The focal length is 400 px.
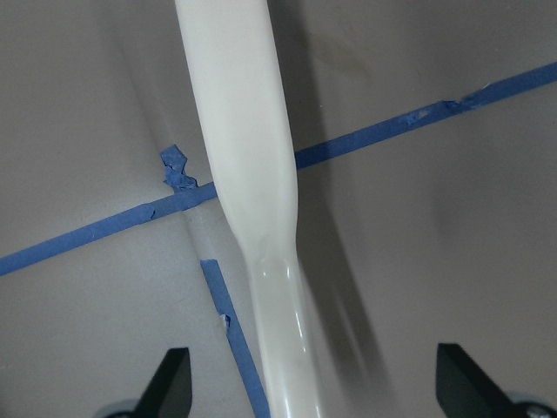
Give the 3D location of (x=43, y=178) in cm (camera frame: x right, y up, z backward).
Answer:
(-13.6, 1.8, -23.2)

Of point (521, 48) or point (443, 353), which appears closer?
point (443, 353)

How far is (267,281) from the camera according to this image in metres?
0.181

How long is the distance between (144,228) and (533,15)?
0.803 feet

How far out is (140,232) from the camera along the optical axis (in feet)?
0.766

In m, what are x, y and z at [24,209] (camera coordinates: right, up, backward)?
(-0.148, 0.000, -0.234)

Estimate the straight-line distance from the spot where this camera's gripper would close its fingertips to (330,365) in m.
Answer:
0.088

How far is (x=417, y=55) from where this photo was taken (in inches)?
8.68

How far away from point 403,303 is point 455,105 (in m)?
0.115

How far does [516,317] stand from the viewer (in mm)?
233

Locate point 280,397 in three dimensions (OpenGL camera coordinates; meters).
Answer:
(0.000, -0.086, -0.184)

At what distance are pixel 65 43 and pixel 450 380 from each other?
24.7 cm

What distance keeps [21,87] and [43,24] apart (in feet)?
0.121

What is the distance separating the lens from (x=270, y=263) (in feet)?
0.594

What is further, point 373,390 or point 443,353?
point 373,390

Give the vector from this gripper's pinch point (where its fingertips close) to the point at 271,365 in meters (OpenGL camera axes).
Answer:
(-0.016, -0.014, -0.025)

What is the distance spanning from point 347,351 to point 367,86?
15.2 cm

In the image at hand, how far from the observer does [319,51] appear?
0.726 ft

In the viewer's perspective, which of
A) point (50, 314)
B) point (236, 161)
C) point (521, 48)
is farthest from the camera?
point (50, 314)

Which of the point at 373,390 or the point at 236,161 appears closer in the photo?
the point at 236,161

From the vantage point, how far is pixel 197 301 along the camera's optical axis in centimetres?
23.6

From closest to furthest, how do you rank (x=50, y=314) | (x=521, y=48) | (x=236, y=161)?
1. (x=236, y=161)
2. (x=521, y=48)
3. (x=50, y=314)

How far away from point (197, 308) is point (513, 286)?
0.600 ft

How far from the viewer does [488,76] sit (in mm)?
221

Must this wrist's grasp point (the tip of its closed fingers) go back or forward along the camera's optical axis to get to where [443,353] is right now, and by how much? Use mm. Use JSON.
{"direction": "back", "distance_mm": 21}

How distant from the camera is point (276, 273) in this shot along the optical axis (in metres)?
0.181

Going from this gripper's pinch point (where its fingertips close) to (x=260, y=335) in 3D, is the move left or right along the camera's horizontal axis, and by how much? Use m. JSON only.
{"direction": "left", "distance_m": 0.021}
